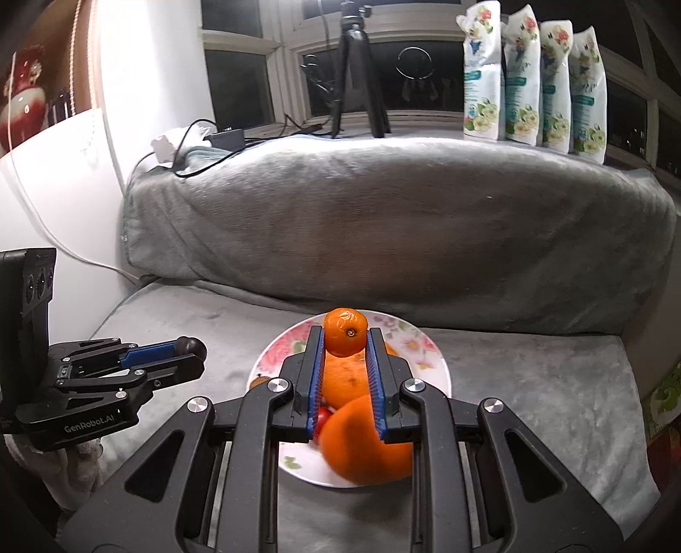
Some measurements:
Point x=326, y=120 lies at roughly 936 millimeters from the camera.
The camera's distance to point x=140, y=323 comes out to 337 millimeters.
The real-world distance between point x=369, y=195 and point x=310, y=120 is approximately 921 millimeters.
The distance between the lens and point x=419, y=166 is 195 millimeters.
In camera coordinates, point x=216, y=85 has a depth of 612 millimeters.
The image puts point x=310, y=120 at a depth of 943 millimeters.
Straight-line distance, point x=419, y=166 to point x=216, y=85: 804 millimeters.
